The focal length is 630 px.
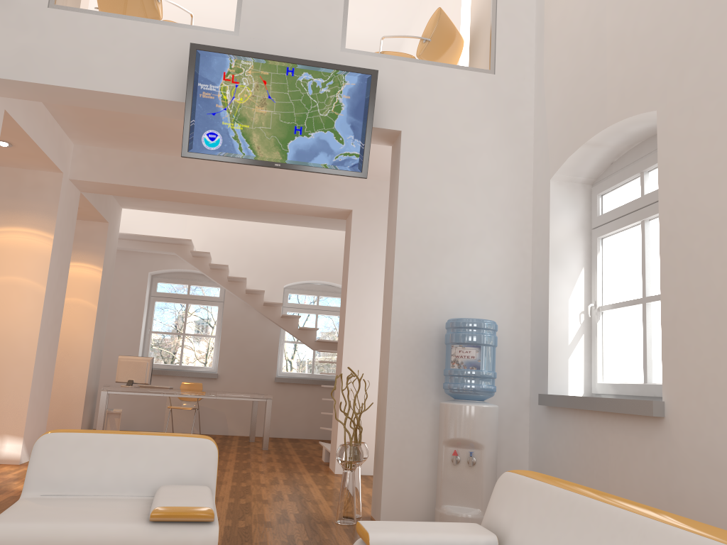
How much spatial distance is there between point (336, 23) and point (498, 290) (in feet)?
8.20

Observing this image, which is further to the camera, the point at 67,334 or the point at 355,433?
the point at 67,334

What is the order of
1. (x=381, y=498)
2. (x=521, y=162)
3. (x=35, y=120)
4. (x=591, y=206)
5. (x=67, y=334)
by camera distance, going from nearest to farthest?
(x=381, y=498) < (x=591, y=206) < (x=521, y=162) < (x=35, y=120) < (x=67, y=334)

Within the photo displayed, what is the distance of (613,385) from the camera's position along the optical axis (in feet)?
14.2

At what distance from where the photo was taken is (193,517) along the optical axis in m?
2.69

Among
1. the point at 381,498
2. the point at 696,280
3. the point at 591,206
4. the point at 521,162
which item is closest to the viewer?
the point at 696,280

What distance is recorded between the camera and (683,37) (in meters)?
3.40

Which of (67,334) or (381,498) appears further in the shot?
(67,334)

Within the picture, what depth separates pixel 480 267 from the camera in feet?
16.2

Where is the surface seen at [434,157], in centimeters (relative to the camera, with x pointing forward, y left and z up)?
(503, -56, 92)

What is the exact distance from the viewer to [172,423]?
994 cm

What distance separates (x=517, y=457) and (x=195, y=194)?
4.54 m

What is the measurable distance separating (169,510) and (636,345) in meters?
3.58

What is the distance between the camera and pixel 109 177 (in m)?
6.96

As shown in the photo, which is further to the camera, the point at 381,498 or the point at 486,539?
the point at 381,498

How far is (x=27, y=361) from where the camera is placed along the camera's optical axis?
249 inches

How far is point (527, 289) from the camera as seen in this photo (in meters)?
4.99

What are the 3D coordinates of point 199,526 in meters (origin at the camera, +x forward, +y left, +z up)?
(2.71, 0.71, -1.09)

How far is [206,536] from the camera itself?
268 centimetres

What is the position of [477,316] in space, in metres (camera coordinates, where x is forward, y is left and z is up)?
(4.88, -0.88, -0.34)

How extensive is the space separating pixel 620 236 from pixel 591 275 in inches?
16.1

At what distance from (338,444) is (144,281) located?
211 inches

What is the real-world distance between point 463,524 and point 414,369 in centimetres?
208
